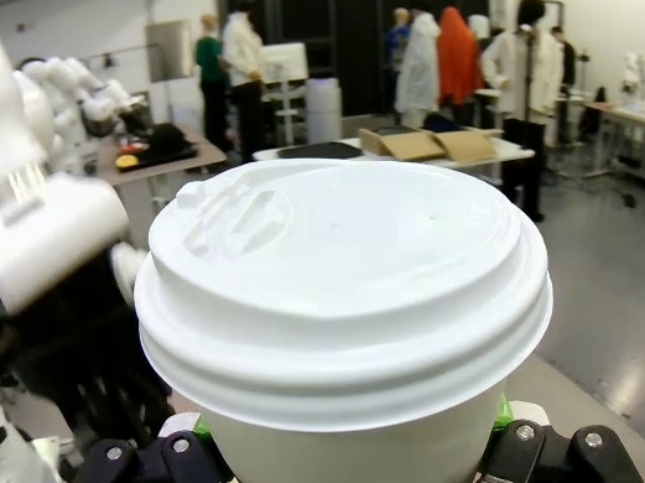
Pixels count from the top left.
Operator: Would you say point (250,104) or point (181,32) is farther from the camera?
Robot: Point (181,32)
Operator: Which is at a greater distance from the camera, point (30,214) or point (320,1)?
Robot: Point (320,1)
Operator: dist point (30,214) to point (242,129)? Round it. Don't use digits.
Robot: Fifteen feet
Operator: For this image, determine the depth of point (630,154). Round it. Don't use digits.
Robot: Fifteen feet
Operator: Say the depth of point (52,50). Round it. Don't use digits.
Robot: Sixteen feet
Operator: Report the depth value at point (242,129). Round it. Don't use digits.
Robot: Fifteen feet
